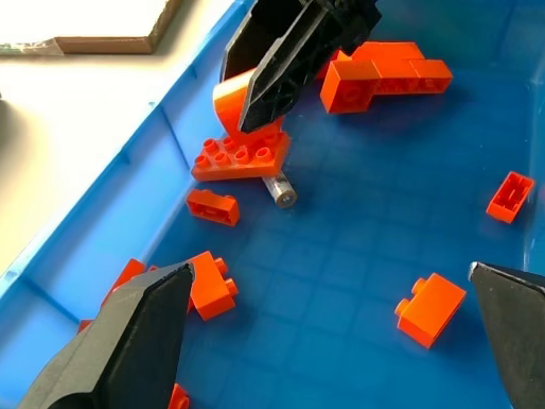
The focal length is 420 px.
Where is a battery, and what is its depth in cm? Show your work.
Pixel: (279, 192)
Opposite edges: (273, 177), (291, 206)
Size in the image = √((291 − 273)² + (206 − 177)²) = 34 px
Actual size ≈ 2.0 cm
Depth = focal length × actual size ÷ size in the image = 420 × 2.0 ÷ 34 = 24.7 cm
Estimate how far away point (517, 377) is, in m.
0.084
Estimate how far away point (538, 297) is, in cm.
7.8
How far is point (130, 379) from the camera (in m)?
0.067
